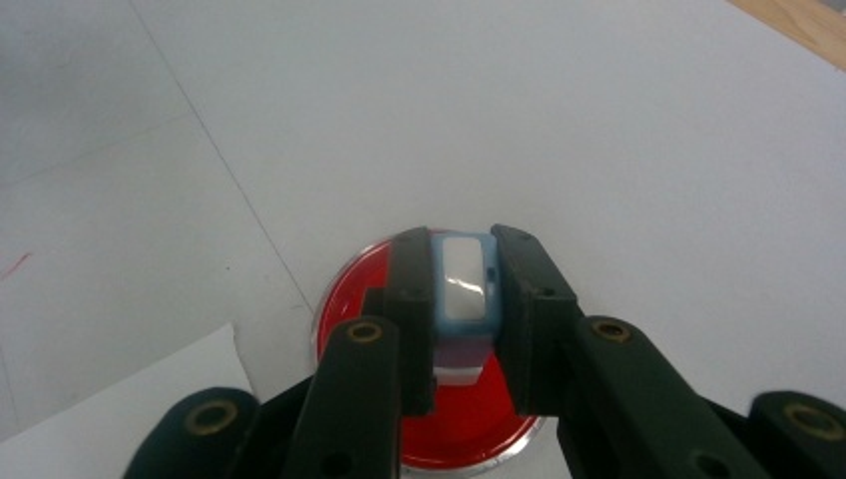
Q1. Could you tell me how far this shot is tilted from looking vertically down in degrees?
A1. 29°

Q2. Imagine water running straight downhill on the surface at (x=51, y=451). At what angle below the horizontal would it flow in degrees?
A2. 0°

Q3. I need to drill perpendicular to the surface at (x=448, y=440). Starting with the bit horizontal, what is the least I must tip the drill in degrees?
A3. 80°

